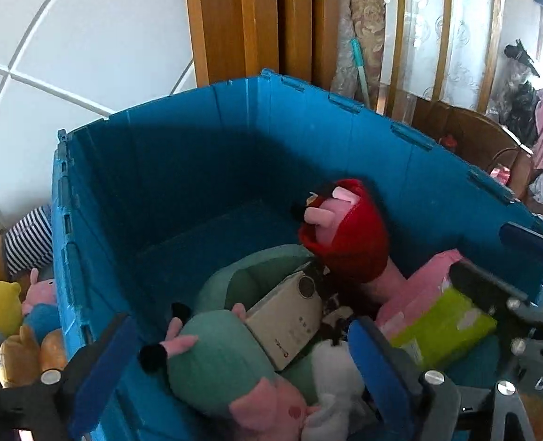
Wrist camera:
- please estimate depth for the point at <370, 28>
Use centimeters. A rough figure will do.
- 87 cm
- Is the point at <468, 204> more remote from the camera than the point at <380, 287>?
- no
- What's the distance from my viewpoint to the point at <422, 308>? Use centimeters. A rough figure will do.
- 27 cm
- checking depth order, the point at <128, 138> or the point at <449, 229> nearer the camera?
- the point at <449, 229>
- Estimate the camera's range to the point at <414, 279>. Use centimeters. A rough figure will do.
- 33 cm
